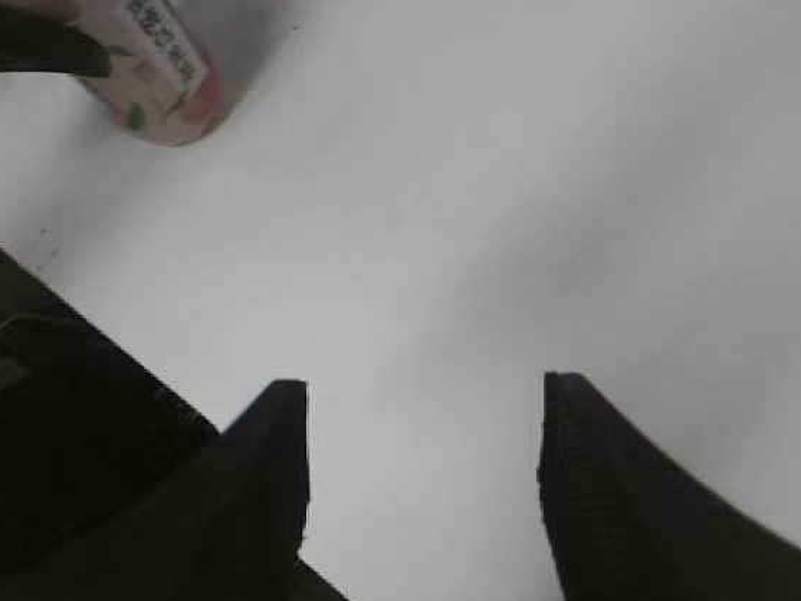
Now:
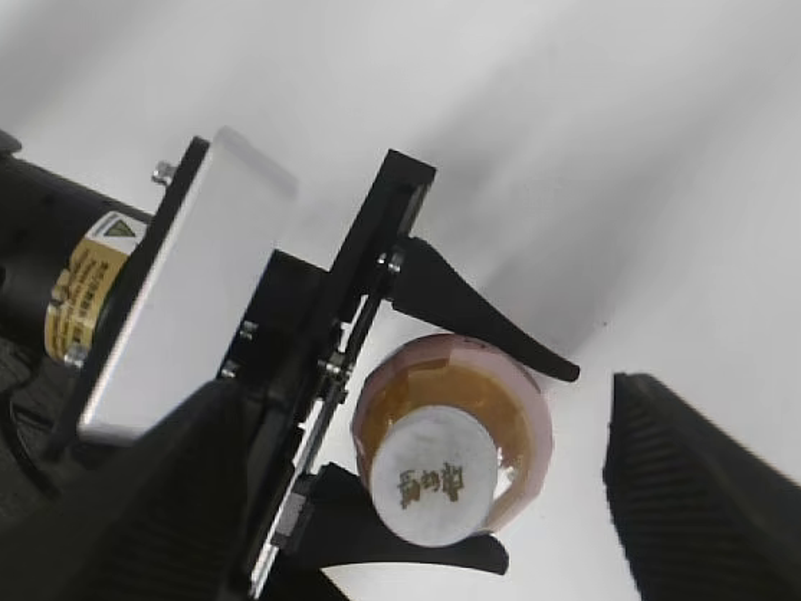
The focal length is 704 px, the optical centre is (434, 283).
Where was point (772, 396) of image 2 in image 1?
[448, 74]
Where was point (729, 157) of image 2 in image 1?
out of view
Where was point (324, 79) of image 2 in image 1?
out of view
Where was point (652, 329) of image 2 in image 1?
[343, 29]
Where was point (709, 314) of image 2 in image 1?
[390, 10]
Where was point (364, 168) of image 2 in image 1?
out of view
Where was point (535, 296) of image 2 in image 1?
[237, 9]
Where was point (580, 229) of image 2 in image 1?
out of view
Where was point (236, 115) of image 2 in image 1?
out of view
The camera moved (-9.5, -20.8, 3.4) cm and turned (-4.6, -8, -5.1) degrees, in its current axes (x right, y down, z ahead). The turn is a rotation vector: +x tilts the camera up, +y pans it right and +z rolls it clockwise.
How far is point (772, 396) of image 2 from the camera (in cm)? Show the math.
Same point in image 1: (448, 74)
Lens distortion: small
Corrected for the turn = (448, 74) rotated by (4.6, 8, 5.1) degrees = (571, 14)
Shift in y = 14 − 396 = -382 px
Pixels from centre = 14 − 283 = -269 px
Depth = (focal length × move down − pixels from centre × move ahead) / shift = (704 × (-20.8) − (-269) × 3.4) / (-382) = (-14643.2 − (-914.6)) / (-382) = -13728.6 / (-382) = 35.9 cm
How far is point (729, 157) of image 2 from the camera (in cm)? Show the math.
Same point in image 1: out of view, so can't triangulate
Estimated depth ≈ 36.7 cm
